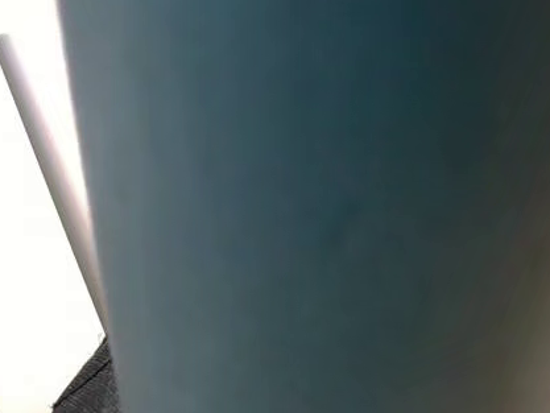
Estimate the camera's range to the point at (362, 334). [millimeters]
51
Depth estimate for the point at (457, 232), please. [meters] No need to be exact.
0.05
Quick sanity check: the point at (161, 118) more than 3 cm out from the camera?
yes
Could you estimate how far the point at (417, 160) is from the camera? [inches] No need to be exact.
2
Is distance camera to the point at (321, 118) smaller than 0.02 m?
no
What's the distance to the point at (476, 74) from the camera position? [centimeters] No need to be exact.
4
